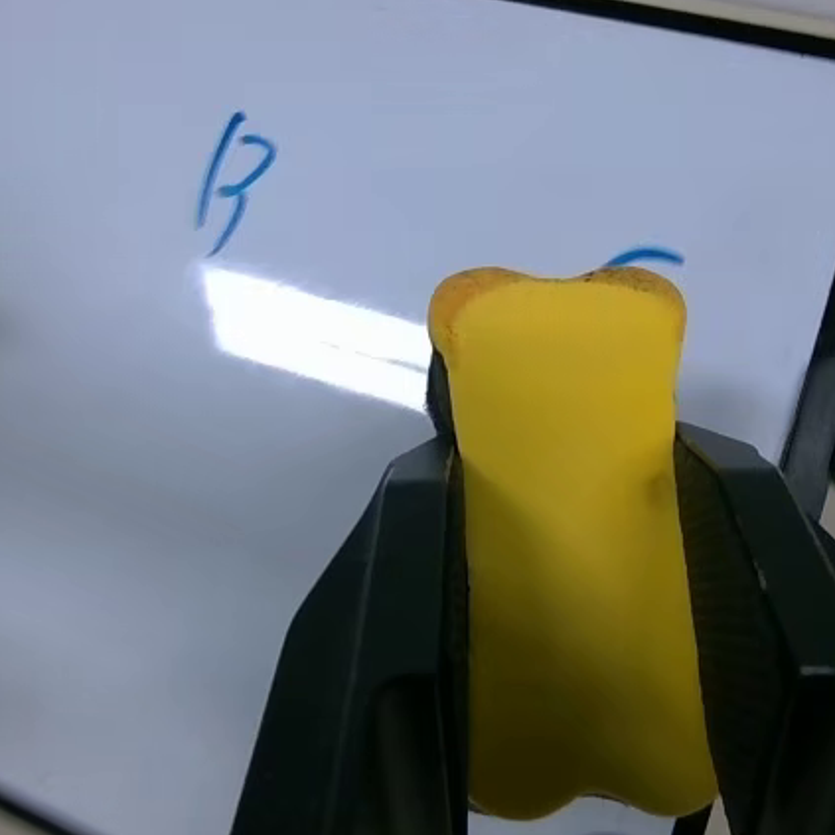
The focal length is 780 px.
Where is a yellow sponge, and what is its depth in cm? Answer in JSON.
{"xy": [587, 705], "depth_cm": 9.0}
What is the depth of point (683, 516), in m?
0.092
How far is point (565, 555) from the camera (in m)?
0.091
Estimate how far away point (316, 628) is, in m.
0.066
